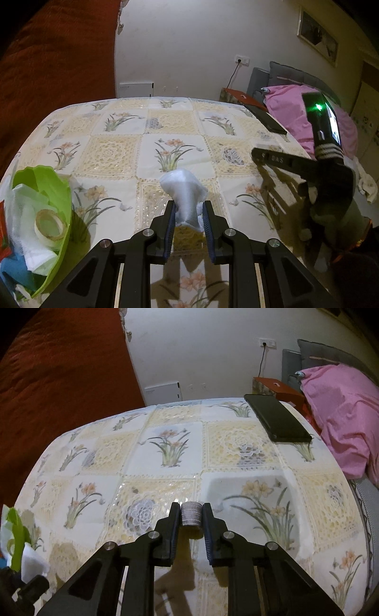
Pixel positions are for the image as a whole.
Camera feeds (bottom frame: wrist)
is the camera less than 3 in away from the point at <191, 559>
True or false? False.
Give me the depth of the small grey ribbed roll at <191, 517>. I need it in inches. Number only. 4.2
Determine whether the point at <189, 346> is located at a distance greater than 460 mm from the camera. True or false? True.
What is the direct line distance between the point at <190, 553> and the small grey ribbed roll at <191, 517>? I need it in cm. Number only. 3.2
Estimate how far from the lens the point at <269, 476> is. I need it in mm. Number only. 142
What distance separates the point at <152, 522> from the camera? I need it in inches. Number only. 5.1
